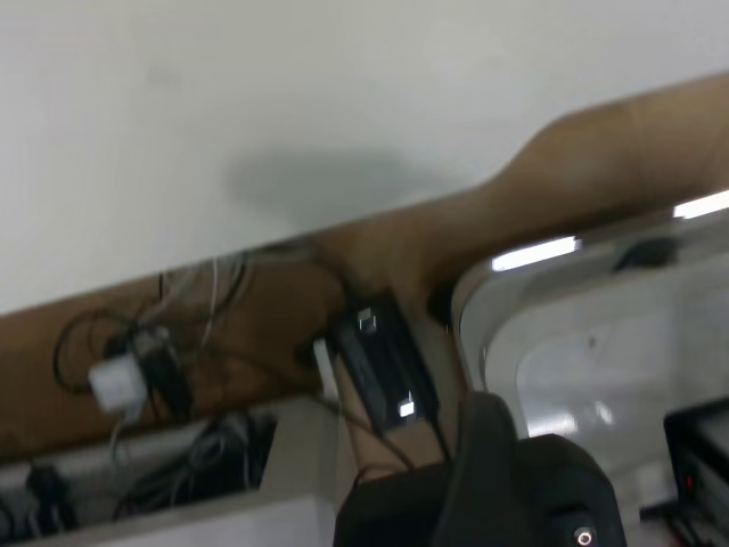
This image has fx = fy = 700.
Q1. Estimate depth: the point at (279, 40). Round it. Answer in a sentence.
A1. The camera is 39 cm from the point at (279, 40).

Q2. From the camera's point of view, is the point at (25, 62) more than 60 cm away?
A2. no

Q3. If I'm looking through this camera, how far away is the point at (18, 111)? Round it. Tell me briefly.
A3. Roughly 39 cm from the viewpoint.

Q4. please estimate depth for the point at (103, 100)
Round it. Tell me briefly.
A4. Approximately 39 cm.

Q5. Please report the distance between the lens and the point at (407, 88). Round it. Answer in a sentence.
A5. The depth is 39 cm.

Q6. What depth does the camera see the point at (281, 195) at? Round it. Answer in a sentence.
A6. I'd say 41 cm.

Q7. What is the depth value of the point at (30, 199)? Round it. Answer in a sentence.
A7. It's roughly 41 cm from the lens.

